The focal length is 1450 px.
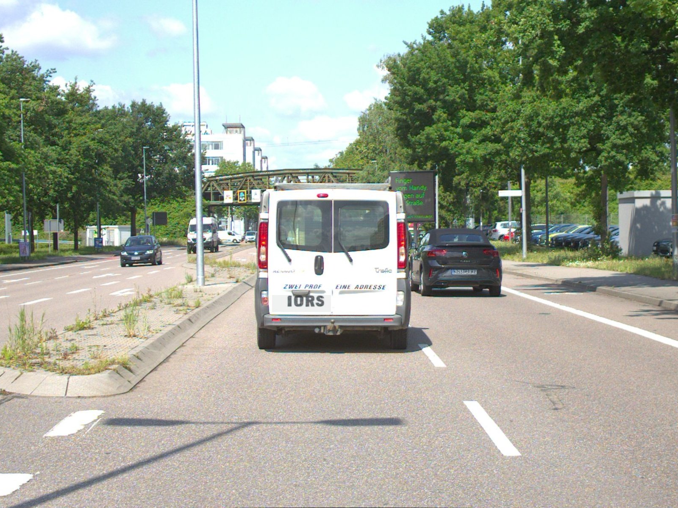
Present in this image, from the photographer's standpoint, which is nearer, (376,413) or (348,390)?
(376,413)

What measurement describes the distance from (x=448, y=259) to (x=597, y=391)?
57.8 ft

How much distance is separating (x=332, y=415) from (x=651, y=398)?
10.4 ft

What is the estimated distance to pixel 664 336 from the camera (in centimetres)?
2019

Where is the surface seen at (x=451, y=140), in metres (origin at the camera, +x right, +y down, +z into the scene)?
(5.33, -5.33, 68.48)

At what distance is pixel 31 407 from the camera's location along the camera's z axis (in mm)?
11940

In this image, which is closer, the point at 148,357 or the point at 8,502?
the point at 8,502

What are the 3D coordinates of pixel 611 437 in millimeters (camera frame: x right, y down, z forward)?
(2002, 1343, 10675)

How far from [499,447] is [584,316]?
15.0 meters

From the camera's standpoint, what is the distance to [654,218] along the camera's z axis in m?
57.5

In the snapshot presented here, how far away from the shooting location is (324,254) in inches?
653

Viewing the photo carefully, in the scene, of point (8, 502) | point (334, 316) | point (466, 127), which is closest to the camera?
point (8, 502)

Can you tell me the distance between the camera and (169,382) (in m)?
14.0

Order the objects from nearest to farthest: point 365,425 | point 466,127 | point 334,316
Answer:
point 365,425 < point 334,316 < point 466,127

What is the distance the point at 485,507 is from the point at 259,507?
4.05 feet

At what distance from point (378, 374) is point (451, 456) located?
5244 millimetres

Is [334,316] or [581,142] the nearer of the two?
[334,316]

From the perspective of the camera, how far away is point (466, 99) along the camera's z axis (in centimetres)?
6881

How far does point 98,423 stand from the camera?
1113cm

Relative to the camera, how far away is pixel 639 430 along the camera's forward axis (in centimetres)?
1099

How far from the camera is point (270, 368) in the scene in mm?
15290

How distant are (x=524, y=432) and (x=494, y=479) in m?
1.94

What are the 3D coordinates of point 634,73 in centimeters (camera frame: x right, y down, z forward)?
(708, -431, 3474)
